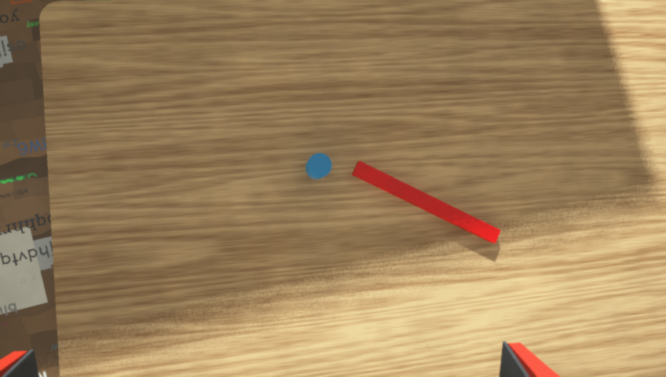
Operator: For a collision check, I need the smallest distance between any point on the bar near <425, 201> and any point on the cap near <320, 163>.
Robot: 2.2 cm
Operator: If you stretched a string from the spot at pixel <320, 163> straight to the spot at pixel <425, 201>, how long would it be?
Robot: 10.3 cm
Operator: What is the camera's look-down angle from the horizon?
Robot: 83°
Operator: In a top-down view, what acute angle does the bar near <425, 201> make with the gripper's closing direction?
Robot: 26°
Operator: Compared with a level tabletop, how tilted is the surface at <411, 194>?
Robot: 0°
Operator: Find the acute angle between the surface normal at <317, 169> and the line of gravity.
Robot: 0°
